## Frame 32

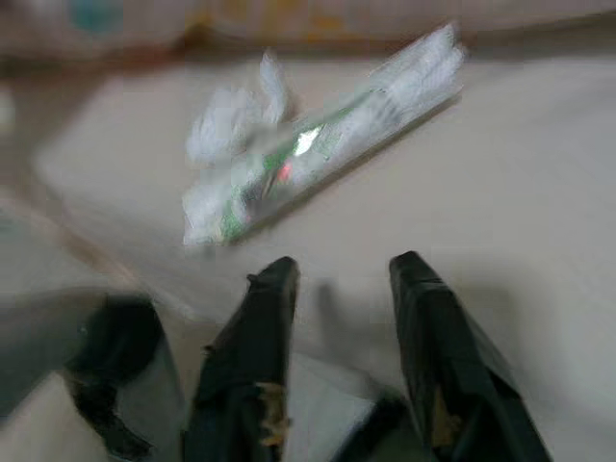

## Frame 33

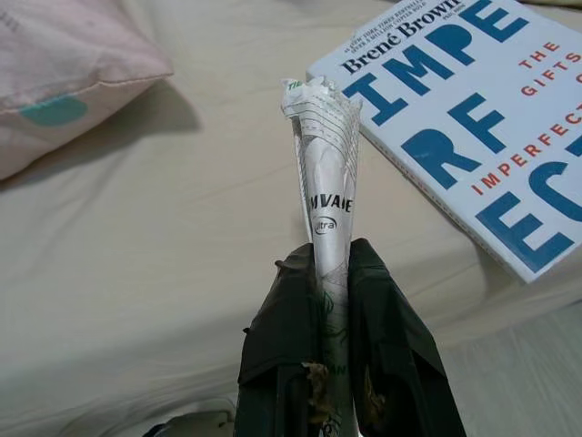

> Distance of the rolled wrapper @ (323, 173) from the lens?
~9.4 centimetres.
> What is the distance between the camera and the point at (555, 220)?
~19.1 centimetres.
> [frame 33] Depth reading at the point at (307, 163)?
~9.9 centimetres.
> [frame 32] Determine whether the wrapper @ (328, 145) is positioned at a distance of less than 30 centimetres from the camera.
Yes.
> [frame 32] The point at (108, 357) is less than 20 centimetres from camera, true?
No.
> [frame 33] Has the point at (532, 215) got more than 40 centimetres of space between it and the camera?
No.
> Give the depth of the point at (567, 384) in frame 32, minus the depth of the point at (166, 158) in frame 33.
-13.3 centimetres.
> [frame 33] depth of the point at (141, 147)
~26.6 centimetres.
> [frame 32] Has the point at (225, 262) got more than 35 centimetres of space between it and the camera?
No.
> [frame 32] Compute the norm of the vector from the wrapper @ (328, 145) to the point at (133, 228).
~15.3 centimetres.
